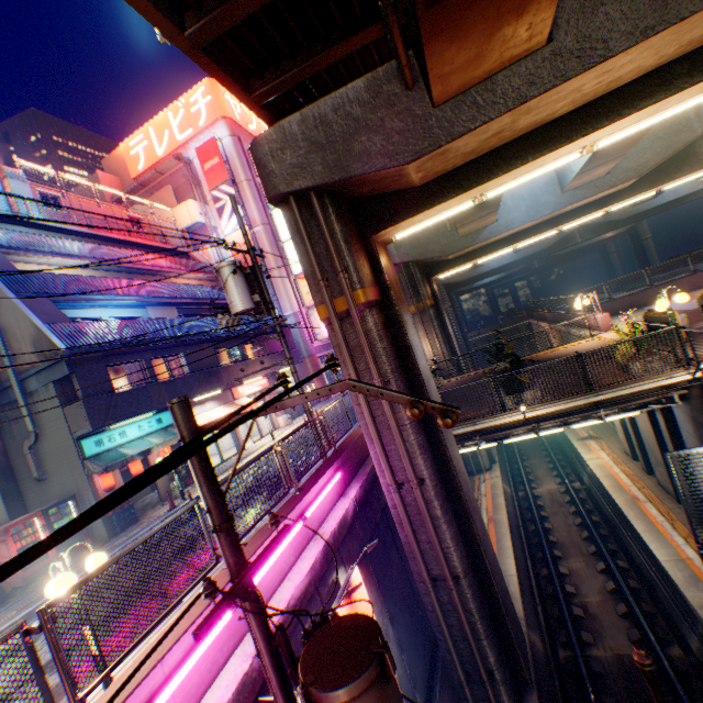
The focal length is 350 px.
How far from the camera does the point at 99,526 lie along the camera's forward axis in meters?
13.9

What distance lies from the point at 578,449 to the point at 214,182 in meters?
36.8

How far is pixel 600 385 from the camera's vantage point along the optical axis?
34.3 ft

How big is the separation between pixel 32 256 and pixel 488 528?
2552 cm

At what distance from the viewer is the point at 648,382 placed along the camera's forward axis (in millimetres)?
10203

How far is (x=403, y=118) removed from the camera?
23.5 ft

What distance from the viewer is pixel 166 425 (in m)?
17.4

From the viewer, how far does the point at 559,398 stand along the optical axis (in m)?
11.0

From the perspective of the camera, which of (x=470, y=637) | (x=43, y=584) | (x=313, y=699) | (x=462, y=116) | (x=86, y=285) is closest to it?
(x=313, y=699)

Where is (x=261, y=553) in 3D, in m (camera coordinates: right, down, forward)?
(-0.98, 2.21, 3.85)

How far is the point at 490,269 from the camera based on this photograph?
131 feet

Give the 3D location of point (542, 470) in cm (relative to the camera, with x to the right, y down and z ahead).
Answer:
(1188, 743, 2191)

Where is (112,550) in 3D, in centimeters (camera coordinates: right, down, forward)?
(-829, 692, 1220)

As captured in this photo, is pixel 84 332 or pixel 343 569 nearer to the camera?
pixel 343 569

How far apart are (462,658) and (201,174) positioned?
40789 mm

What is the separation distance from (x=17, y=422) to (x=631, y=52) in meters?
22.3

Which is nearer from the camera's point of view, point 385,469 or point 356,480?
point 385,469

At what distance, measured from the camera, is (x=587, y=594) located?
12586 mm

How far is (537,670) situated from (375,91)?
15.6 m

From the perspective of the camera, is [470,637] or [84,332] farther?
[84,332]

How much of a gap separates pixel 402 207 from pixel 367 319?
2952mm

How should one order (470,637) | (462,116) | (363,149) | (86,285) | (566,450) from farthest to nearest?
(566,450) → (86,285) → (470,637) → (363,149) → (462,116)

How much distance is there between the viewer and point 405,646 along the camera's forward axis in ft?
30.9
